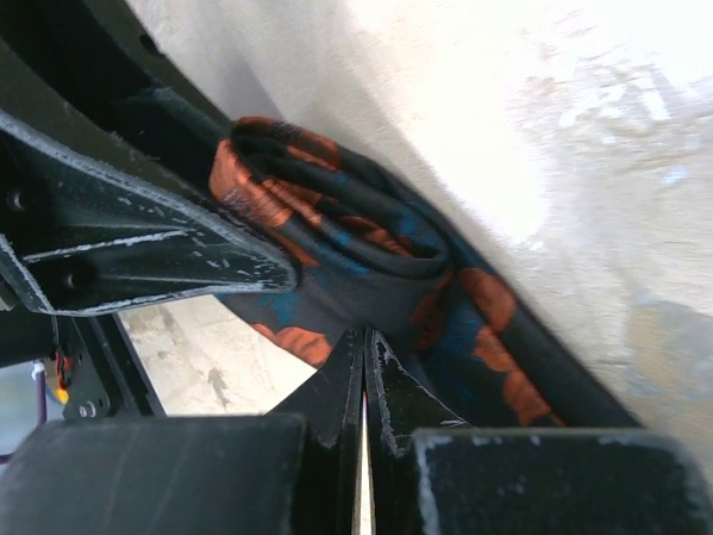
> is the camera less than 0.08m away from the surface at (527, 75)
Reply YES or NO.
NO.
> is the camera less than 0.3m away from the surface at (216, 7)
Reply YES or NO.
YES.
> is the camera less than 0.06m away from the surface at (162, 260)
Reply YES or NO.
NO.
